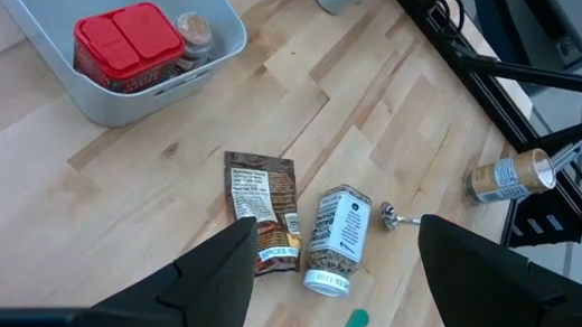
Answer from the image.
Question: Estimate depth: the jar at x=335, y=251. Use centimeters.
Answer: about 34.8 centimeters

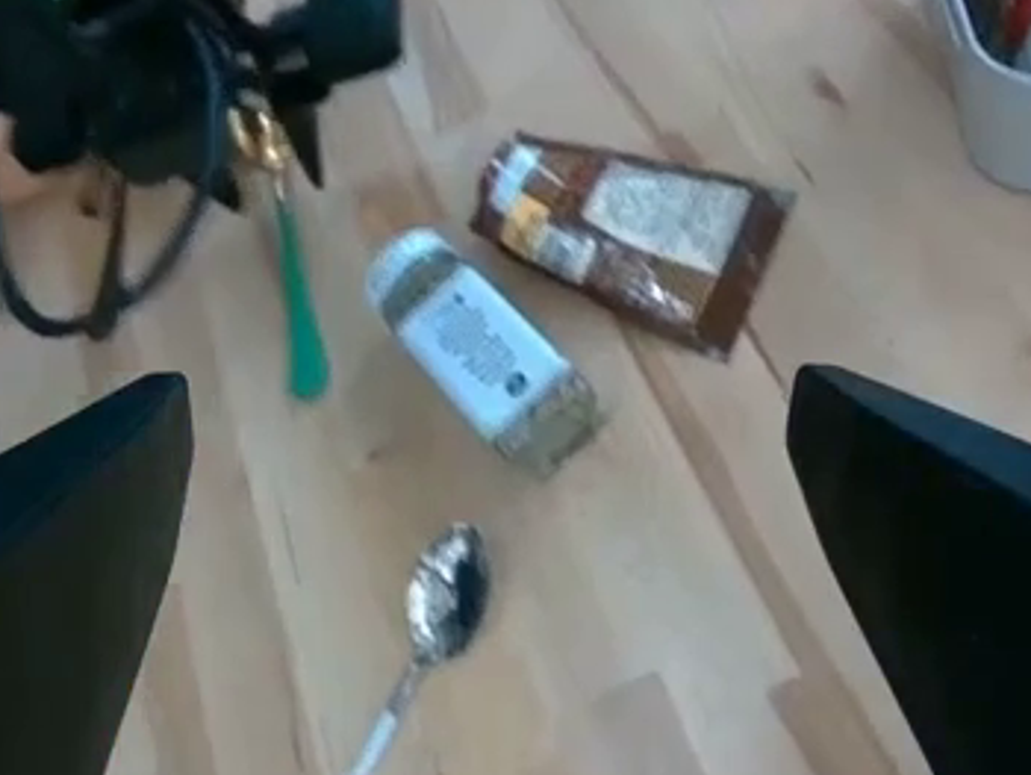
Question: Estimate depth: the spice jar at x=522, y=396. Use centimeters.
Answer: about 35.6 centimeters

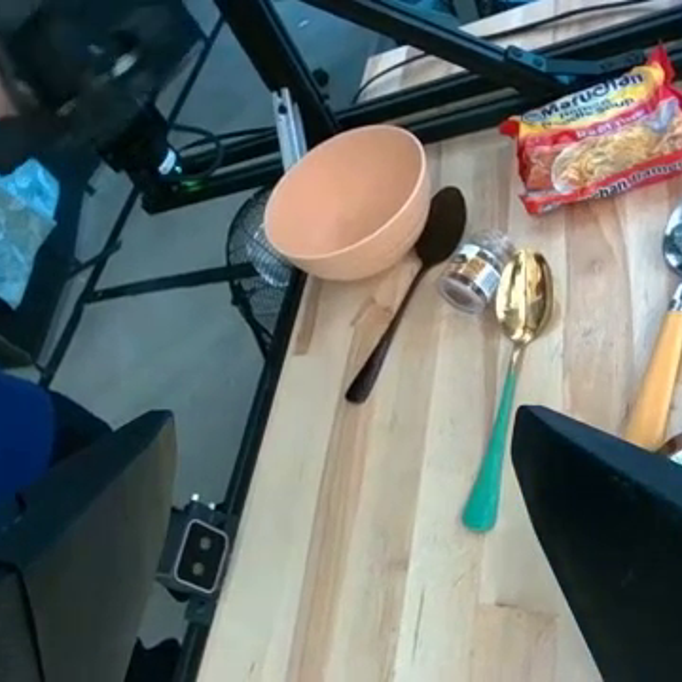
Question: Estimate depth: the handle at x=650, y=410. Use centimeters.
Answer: about 36.2 centimeters

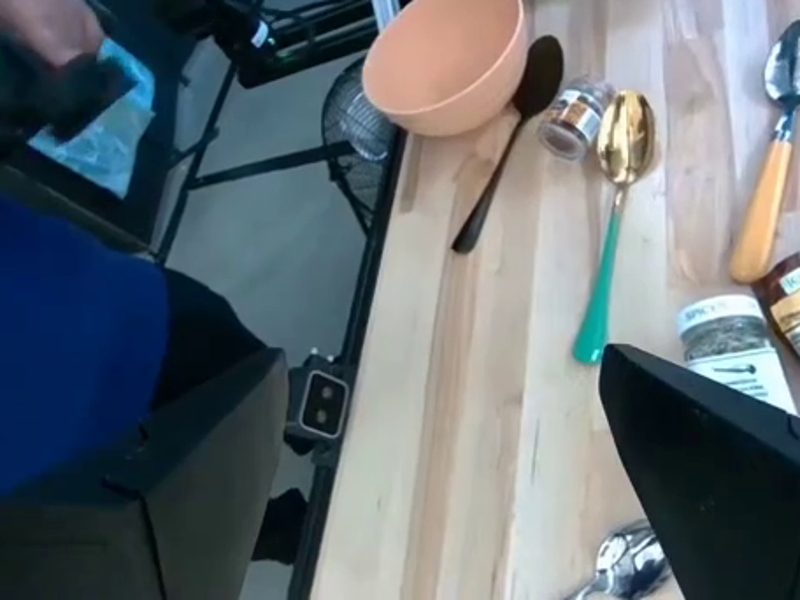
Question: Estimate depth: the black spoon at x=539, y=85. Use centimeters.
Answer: about 48.5 centimeters

